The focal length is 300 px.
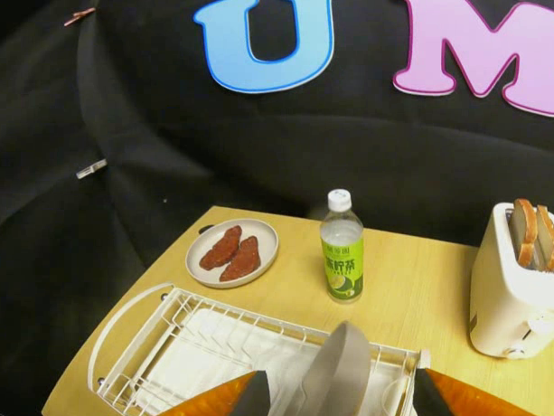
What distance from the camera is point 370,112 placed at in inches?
20.12

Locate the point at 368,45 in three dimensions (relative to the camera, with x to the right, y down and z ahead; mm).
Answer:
(133, -339, 434)

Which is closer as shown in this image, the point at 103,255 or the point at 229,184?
the point at 229,184

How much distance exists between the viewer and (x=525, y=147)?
15.80 inches

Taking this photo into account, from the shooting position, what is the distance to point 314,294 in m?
0.457

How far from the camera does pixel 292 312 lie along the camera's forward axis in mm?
432

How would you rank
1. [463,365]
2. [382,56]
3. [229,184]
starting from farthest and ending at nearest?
[229,184] > [382,56] > [463,365]

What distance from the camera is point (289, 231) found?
0.621 m

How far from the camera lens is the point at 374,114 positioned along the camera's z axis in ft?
1.671

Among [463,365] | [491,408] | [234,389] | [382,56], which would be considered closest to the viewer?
[491,408]

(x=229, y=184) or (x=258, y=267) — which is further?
(x=229, y=184)

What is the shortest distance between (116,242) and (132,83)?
0.559 meters

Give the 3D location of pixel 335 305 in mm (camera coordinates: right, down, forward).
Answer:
(88, 171, 427)

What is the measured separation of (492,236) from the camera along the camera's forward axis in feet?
1.043

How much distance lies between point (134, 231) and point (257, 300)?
635 millimetres

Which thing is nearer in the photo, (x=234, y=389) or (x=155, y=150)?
(x=234, y=389)

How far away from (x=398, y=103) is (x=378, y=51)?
121mm

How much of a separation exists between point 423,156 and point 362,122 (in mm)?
137

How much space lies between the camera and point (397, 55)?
1.389 ft

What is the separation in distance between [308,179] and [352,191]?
0.103 metres

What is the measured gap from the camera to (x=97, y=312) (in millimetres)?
813

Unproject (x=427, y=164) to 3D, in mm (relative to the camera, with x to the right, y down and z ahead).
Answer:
(282, -108, 518)

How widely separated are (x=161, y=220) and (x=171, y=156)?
0.261 metres
